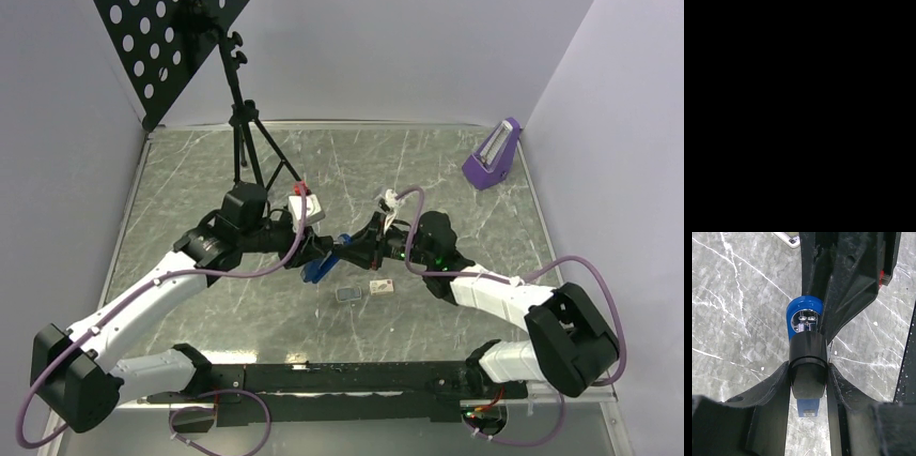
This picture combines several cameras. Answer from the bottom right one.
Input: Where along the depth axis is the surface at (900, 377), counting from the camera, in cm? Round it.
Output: Around 34 cm.
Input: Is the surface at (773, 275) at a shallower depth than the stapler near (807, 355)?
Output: no
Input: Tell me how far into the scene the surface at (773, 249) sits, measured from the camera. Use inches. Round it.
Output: Its depth is about 16 in.
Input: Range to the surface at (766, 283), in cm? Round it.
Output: Roughly 39 cm.
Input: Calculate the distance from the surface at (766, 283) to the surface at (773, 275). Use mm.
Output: My estimate is 24 mm.
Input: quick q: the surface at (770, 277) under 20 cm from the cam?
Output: no
